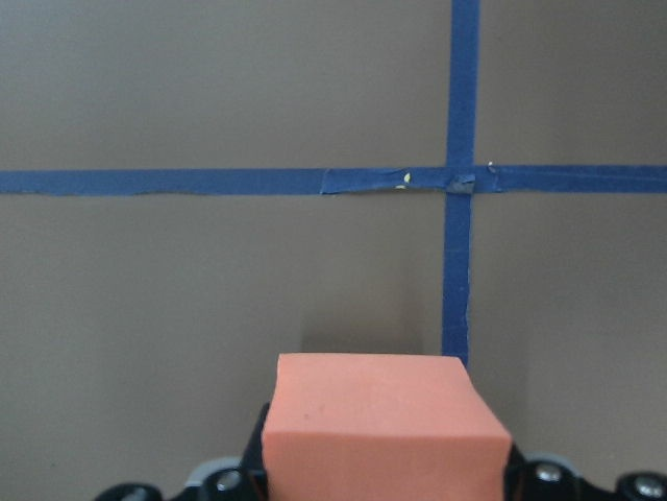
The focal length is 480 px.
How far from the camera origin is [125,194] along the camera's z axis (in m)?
0.186

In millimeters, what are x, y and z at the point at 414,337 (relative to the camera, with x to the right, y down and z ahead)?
(30, 32, 182)

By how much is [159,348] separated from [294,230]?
7.0 centimetres

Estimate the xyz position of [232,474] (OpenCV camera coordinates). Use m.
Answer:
(-0.023, 0.050, 0.110)

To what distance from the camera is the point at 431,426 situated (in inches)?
4.97

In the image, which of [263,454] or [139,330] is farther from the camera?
[139,330]

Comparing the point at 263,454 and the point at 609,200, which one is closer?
the point at 263,454

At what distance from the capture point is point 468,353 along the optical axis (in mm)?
181

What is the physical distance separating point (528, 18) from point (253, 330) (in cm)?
15.3

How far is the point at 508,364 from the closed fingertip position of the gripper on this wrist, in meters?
0.058

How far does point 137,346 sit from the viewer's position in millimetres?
189

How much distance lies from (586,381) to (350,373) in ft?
0.299

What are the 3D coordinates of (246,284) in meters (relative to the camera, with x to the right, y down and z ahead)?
(-0.034, 0.012, 0.185)

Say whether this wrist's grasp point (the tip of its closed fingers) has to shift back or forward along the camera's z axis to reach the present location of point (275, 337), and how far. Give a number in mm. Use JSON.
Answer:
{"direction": "forward", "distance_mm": 25}

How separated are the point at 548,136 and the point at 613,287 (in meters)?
0.060

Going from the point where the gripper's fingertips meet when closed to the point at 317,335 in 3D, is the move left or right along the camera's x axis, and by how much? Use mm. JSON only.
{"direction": "left", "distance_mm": 19}

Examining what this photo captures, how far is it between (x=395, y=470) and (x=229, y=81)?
0.144m

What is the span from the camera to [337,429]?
123 millimetres

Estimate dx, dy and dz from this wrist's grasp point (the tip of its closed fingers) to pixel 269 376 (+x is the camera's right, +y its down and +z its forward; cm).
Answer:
(-3.7, -1.0, 2.5)

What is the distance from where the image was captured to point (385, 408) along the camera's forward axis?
13.4 cm

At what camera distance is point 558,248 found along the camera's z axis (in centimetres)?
17.7

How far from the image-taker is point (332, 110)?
0.592 feet

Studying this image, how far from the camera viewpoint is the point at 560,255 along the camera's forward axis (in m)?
0.177

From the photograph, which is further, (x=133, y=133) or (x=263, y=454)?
(x=133, y=133)

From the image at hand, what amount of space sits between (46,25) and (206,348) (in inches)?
5.49
